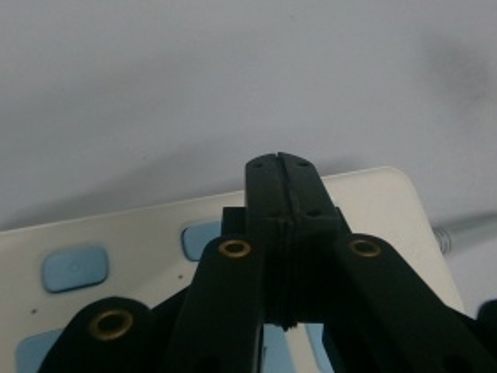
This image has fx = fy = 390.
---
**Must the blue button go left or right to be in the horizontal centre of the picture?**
Right

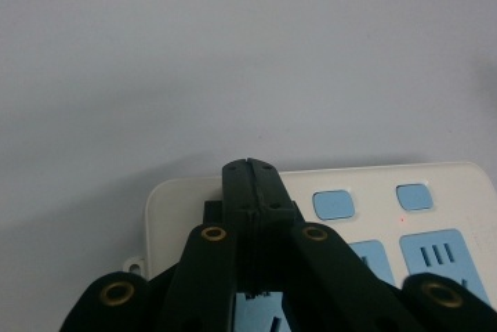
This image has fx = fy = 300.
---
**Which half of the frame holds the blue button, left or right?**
Right

